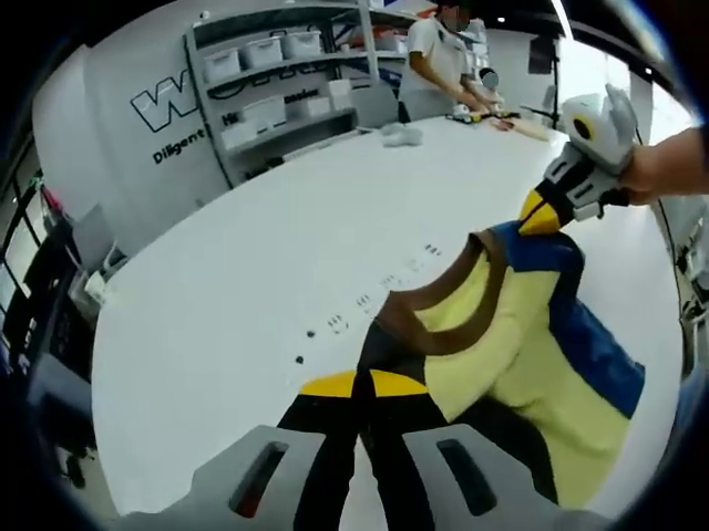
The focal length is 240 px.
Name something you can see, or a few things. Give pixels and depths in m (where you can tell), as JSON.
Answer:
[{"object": "white table", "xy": [255, 288], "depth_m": 0.315}, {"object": "garment", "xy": [521, 343]}]

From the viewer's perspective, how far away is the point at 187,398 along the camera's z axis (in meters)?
0.20

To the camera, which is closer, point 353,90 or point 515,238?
point 515,238

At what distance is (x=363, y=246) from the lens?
0.35 m

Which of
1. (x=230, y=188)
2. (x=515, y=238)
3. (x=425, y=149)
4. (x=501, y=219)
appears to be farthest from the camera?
(x=230, y=188)

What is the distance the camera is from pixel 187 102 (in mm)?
1267

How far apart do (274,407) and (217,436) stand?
82 millimetres

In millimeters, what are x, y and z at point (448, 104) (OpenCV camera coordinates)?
(509, -919, 1043)

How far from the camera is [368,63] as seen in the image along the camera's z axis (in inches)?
73.32

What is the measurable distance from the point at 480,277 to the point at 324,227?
276 millimetres

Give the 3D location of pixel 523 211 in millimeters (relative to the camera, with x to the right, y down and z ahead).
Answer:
(174, -56, 200)

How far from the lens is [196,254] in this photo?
40.3cm

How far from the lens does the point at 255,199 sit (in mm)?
527

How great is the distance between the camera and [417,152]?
60.8 centimetres

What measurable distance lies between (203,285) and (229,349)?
151mm

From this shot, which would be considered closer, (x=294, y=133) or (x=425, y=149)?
(x=425, y=149)

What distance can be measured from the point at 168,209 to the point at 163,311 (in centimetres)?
203.9

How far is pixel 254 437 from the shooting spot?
0.164 ft
